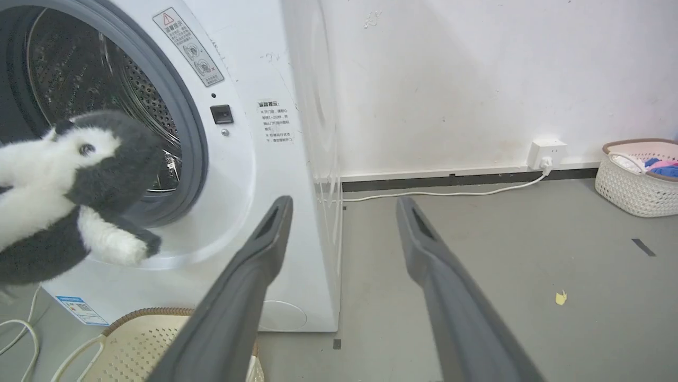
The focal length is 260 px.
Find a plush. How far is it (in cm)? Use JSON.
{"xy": [53, 175], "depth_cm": 23.4}
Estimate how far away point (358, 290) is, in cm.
63.6
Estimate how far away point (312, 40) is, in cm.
38.1
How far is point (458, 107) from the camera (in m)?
0.79
